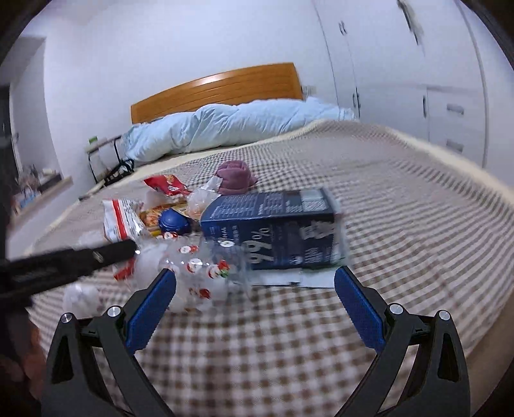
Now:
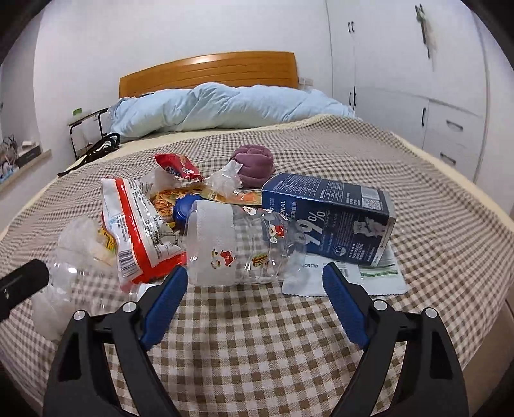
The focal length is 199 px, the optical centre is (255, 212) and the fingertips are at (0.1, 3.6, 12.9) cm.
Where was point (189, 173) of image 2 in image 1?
[173, 190]
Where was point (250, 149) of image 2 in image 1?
[229, 164]
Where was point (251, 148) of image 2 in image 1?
[230, 163]
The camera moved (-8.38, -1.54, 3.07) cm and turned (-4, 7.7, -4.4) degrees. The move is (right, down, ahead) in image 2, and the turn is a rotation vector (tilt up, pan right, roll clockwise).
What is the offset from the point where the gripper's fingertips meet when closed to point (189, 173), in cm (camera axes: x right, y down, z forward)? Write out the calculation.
In image 1: (173, 190)
Lens distortion: small
With the camera's turn undone = (173, 190) rotated by (4, -7.7, 4.4) degrees = (141, 166)
Parallax in x = 141 − 189 = -48 px
Pixels from centre = 141 − 255 = -114 px
Depth = (focal length × move right − pixels from centre × move ahead) ÷ parallax = (199 × (-8.38) − (-114) × 3.07) ÷ (-48) = (-1667.62 − (-349.98)) ÷ (-48) = -1317.64 ÷ (-48) = 27.5 cm
Right of the camera ≈ -9.7 cm
Down from the camera ≈ -5.7 cm
From the fingertips = (right, down, depth) − fingertips = (-9.7, -5.7, 27.5) − (0.1, 3.6, 12.9) = (-9.8, -9.3, 14.6) cm
Between the fingers? no
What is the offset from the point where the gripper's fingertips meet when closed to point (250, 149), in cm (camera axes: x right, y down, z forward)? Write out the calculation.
In image 1: (229, 164)
Lens distortion: small
With the camera's turn undone = (229, 164) rotated by (4, -7.7, 4.4) degrees = (205, 145)
Parallax in x = 205 − 250 = -45 px
Pixels from centre = 205 − 255 = -50 px
Depth = (focal length × move right − pixels from centre × move ahead) ÷ parallax = (199 × (-8.38) − (-50) × 3.07) ÷ (-45) = (-1667.62 − (-153.5)) ÷ (-45) = -1514.12 ÷ (-45) = 33.6 cm
Right of the camera ≈ -0.9 cm
Down from the camera ≈ -11.1 cm
From the fingertips = (right, down, depth) − fingertips = (-0.9, -11.1, 33.6) − (0.1, 3.6, 12.9) = (-1.0, -14.7, 20.7) cm
Between the fingers? no
